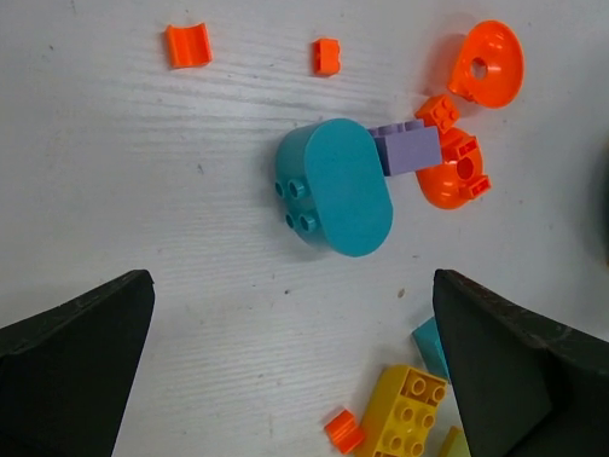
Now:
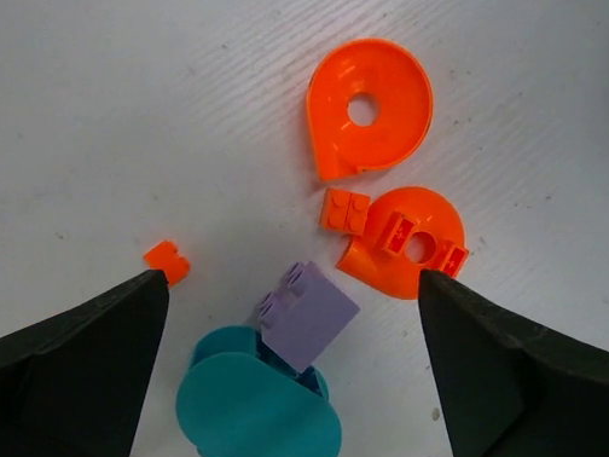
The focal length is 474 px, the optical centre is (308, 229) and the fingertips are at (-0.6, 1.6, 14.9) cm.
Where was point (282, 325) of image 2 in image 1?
[395, 138]
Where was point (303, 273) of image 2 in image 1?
[420, 120]
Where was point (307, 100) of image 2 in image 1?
[466, 37]
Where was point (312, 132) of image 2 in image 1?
[459, 58]
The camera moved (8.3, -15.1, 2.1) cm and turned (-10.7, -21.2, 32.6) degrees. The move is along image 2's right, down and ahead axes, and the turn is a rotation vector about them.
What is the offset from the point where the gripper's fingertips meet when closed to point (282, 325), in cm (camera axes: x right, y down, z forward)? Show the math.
In image 1: (395, 138)
Lens distortion: small
With the camera's turn undone = (395, 138) rotated by (10.7, 21.2, -32.6) degrees = (493, -68)
Disparity in y = -68 - 325 = -393 px
Pixels from centre = -68 - 229 = -297 px
Depth = (focal length * move down - pixels from centre * move ahead) / disparity = (474 * (-15.1) - (-297) * 2.1) / (-393) = (-7157.4 - (-623.7)) / (-393) = -6533.7 / (-393) = 16.6 cm
Right of the camera = (x - centre x) * depth / focal length = (282 - 308) * 16.6 / 474 = -0.9 cm
Down from the camera = (y - centre y) * depth / focal length = (325 - 229) * 16.6 / 474 = 3.4 cm
Offset = (right, down, depth) - fingertips = (-0.9, 3.4, 16.6) - (-0.6, 1.6, 14.9) = (-0.3, 1.8, 1.7) cm
Would the fingertips close on that exact spot? no
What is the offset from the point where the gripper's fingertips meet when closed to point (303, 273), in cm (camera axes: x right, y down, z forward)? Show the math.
In image 1: (420, 120)
Lens distortion: small
With the camera's turn undone = (420, 120) rotated by (10.7, 21.2, -32.6) degrees = (510, -110)
Disparity in y = -110 - 273 = -383 px
Pixels from centre = -110 - 229 = -339 px
Depth = (focal length * move down - pixels from centre * move ahead) / disparity = (474 * (-15.1) - (-339) * 2.1) / (-383) = (-7157.4 - (-711.9)) / (-383) = -6445.5 / (-383) = 16.8 cm
Right of the camera = (x - centre x) * depth / focal length = (303 - 308) * 16.8 / 474 = -0.2 cm
Down from the camera = (y - centre y) * depth / focal length = (273 - 229) * 16.8 / 474 = 1.6 cm
Offset = (right, down, depth) - fingertips = (-0.2, 1.6, 16.8) - (-0.6, 1.6, 14.9) = (0.4, 0.0, 1.9) cm
Would the fingertips close on that exact spot? maybe
